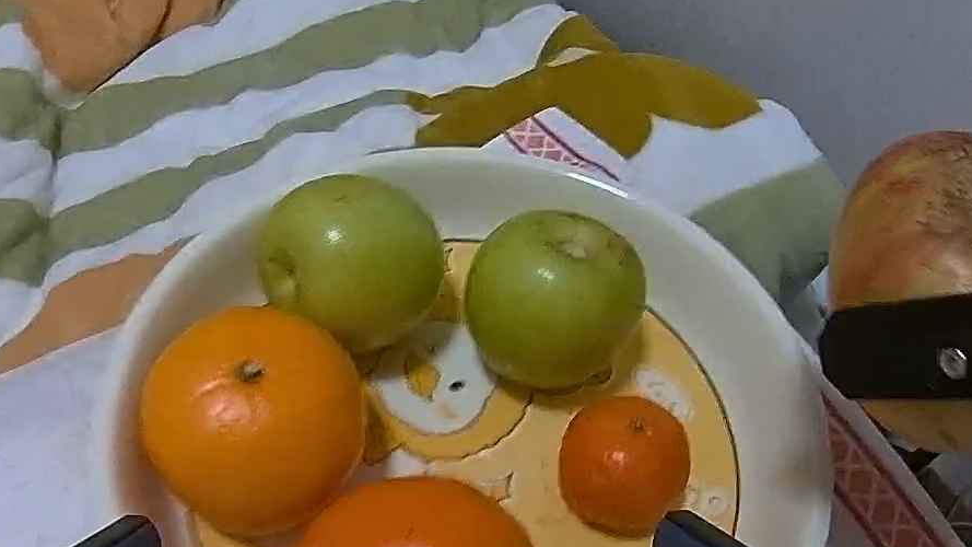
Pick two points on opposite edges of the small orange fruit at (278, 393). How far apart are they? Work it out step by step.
Actual size ≈ 5.6 cm
Endpoints: (177, 495), (334, 338)
Size in the image = √((334 - 177)² + (495 - 338)²) = 222 px
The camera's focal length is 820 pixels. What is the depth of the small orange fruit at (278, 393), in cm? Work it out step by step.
Distance = focal length · actual size / size in the image = 820 · 5.6 / 222 = 20.7 cm
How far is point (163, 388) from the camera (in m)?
0.197
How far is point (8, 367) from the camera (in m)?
0.463
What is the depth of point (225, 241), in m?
0.247
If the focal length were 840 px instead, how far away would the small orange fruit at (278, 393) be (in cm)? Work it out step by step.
Distance = focal length · actual size / size in the image = 840 · 5.6 / 222 = 21.2 cm
